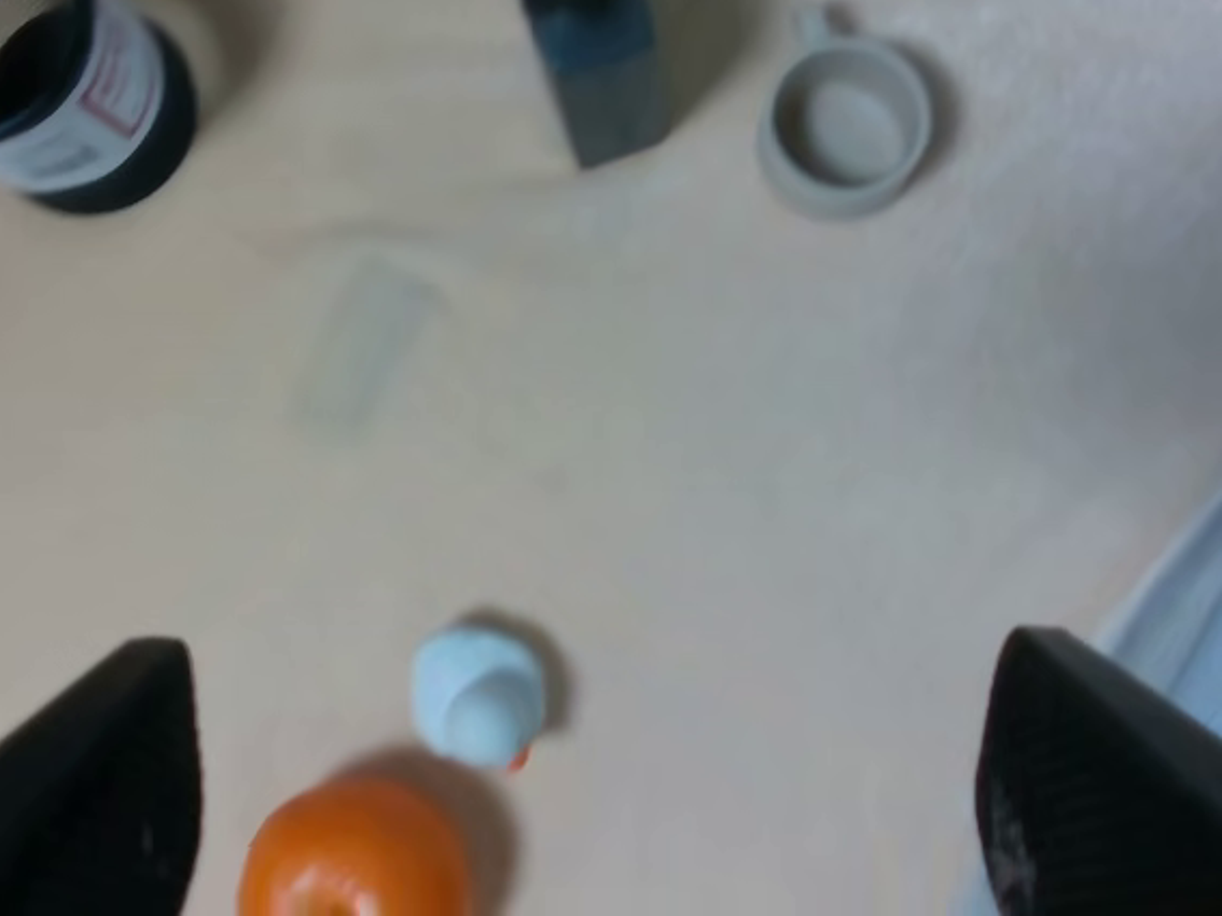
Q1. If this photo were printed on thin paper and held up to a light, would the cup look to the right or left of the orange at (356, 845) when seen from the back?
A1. Left

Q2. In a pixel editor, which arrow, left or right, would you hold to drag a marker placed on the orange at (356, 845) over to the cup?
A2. Right

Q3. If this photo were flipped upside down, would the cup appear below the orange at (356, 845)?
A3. Yes

